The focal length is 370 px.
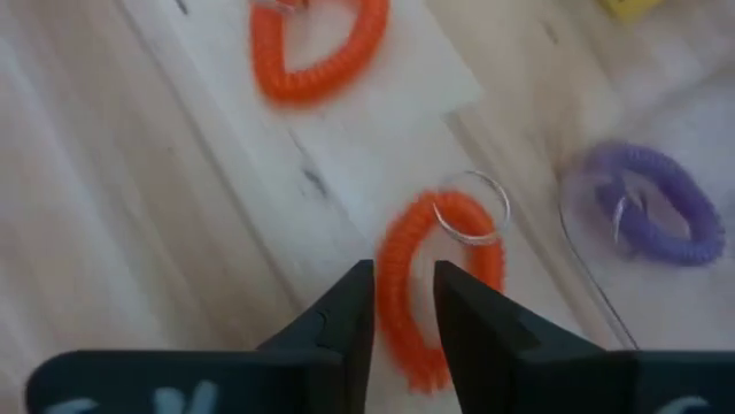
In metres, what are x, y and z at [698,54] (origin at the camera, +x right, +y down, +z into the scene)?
(0.148, -0.070, 0.166)

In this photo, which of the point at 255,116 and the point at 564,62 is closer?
the point at 255,116

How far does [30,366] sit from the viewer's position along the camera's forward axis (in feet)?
0.305

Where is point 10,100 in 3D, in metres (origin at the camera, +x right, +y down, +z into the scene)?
(-0.102, -0.031, 0.105)

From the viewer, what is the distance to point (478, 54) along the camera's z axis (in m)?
0.142

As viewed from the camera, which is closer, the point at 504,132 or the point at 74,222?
the point at 74,222

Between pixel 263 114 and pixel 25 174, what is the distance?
67mm

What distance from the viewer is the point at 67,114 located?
0.108m

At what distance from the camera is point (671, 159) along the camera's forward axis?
0.476 ft

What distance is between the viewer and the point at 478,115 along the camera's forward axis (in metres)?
0.136

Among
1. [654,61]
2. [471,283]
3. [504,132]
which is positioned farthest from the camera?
[654,61]

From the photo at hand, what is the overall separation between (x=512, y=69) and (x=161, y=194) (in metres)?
0.131

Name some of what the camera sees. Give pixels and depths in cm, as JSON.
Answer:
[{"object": "red spring keychain", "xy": [395, 276], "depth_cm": 10.8}]

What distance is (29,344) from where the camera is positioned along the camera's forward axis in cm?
9.4

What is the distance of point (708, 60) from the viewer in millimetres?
167

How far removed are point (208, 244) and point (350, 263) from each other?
4.2 centimetres

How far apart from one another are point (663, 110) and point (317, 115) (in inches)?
5.67

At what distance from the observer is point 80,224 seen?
102 mm
